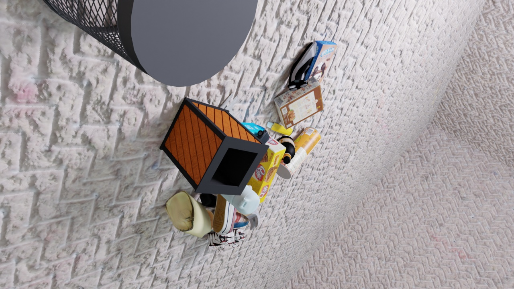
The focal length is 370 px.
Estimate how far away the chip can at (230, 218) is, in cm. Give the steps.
Edge pixels: (211, 228), (247, 216)
True size parallel to the image plane ≈ 12.8 cm
Size in the image = √((247 − 211)² + (228 − 216)²) = 38 px
Depth = focal length × true size ÷ size in the image = 370 × 12.8 ÷ 38 = 124.6 cm
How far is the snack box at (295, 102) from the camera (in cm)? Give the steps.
Edge pixels: (278, 114), (321, 91)
True size parallel to the image plane ≈ 15.4 cm
Size in the image = √((321 − 278)² + (114 − 91)²) = 49 px
Depth = focal length × true size ÷ size in the image = 370 × 15.4 ÷ 49 = 116.3 cm
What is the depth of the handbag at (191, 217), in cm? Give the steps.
Edge pixels: (170, 197), (206, 234)
True size parallel to the image plane ≈ 14.5 cm
Size in the image = √((206 − 170)² + (234 − 197)²) = 52 px
Depth = focal length × true size ÷ size in the image = 370 × 14.5 ÷ 52 = 103.2 cm
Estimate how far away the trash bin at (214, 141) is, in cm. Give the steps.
Edge pixels: (169, 128), (253, 173)
True size parallel to the image plane ≈ 22.0 cm
Size in the image = √((253 − 169)² + (173 − 128)²) = 95 px
Depth = focal length × true size ÷ size in the image = 370 × 22.0 ÷ 95 = 85.7 cm
